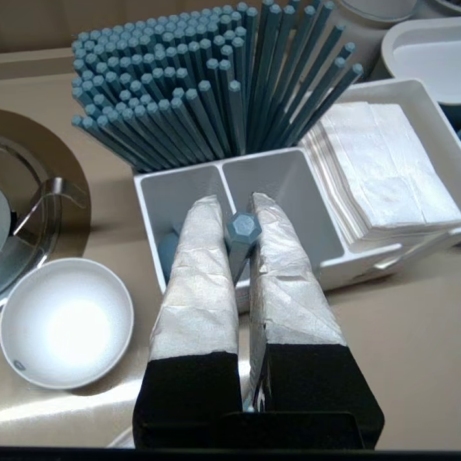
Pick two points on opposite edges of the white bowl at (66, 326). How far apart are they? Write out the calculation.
Actual span: about 11.1 cm
Endpoints: (66, 259), (66, 388)
Span in pixels = 388 - 259 = 129 px
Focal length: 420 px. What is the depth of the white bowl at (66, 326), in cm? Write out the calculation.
Depth = focal length * actual span / span in pixels = 420 * 11.1 / 129 = 36.1 cm
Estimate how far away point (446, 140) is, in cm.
37.0
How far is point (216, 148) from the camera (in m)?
0.324
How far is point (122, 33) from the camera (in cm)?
25.8
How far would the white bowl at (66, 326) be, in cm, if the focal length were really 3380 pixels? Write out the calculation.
Depth = focal length * actual span / span in pixels = 3380 * 11.1 / 129 = 290.8 cm
